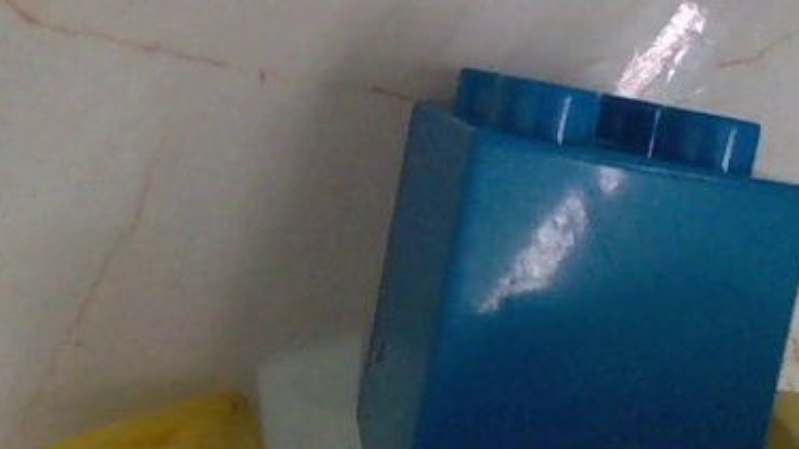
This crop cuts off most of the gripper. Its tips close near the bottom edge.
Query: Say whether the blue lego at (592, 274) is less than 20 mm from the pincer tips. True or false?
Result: False
